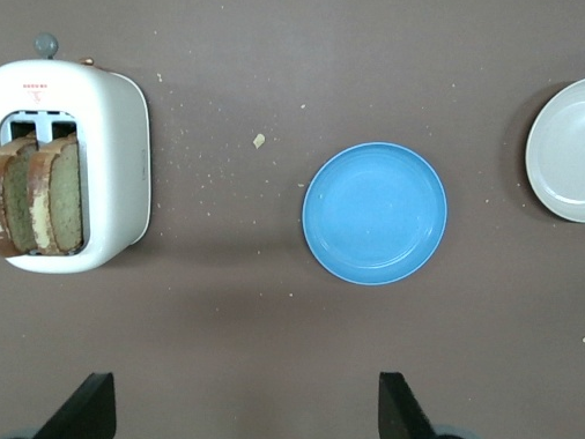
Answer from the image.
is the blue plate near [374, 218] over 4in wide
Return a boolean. True
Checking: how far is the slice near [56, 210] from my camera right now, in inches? About 16.1in.
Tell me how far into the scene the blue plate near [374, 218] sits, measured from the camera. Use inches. About 24.8in.
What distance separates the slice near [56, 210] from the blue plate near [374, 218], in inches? About 15.9in.
